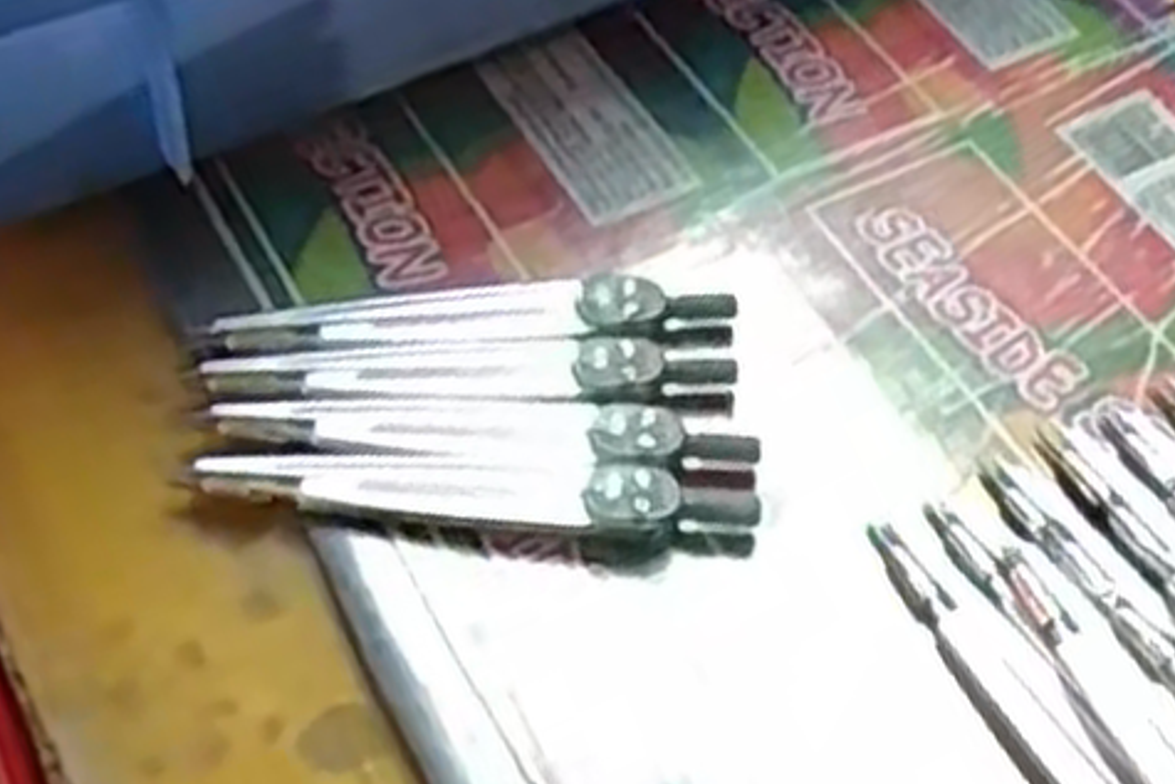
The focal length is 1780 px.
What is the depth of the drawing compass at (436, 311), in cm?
37.6
